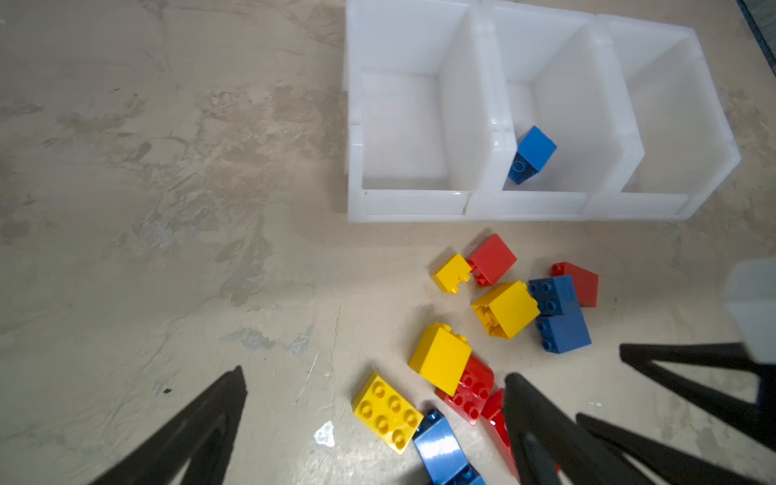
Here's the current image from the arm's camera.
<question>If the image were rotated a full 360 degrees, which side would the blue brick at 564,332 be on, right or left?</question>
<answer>right</answer>
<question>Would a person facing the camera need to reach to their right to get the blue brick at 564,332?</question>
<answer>no</answer>
